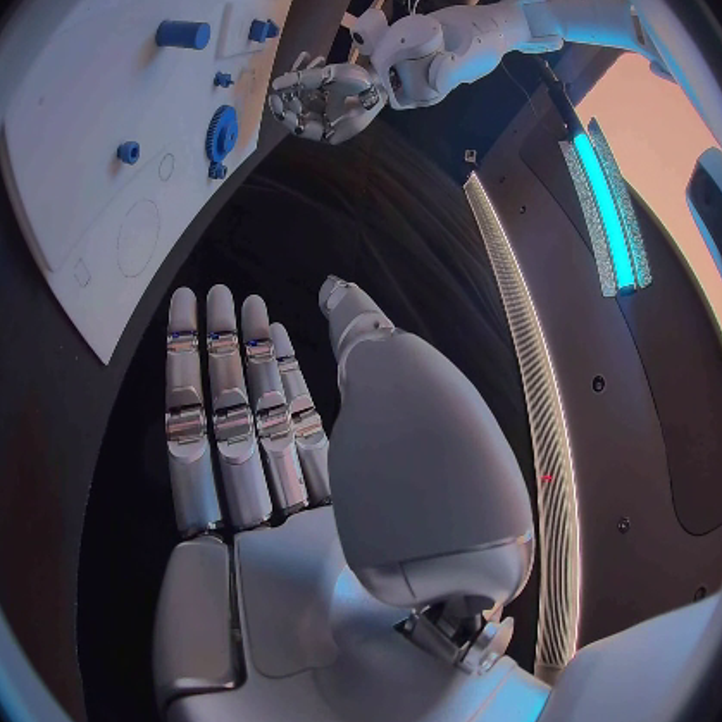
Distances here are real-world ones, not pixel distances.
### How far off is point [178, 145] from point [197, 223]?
about 0.155 metres

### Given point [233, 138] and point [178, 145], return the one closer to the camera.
point [178, 145]

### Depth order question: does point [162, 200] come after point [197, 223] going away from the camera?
no

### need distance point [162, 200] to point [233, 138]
about 0.122 metres

